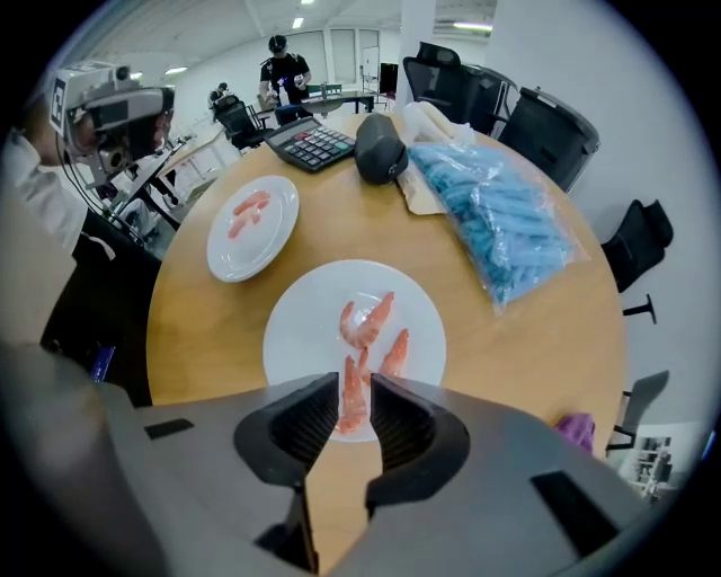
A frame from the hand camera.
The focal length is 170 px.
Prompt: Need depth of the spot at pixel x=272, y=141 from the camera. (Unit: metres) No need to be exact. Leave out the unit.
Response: 0.23

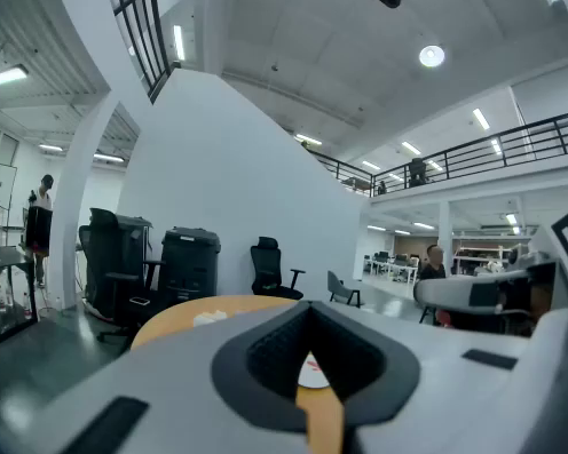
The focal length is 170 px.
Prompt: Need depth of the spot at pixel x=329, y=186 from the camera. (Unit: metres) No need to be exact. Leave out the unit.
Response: 3.04

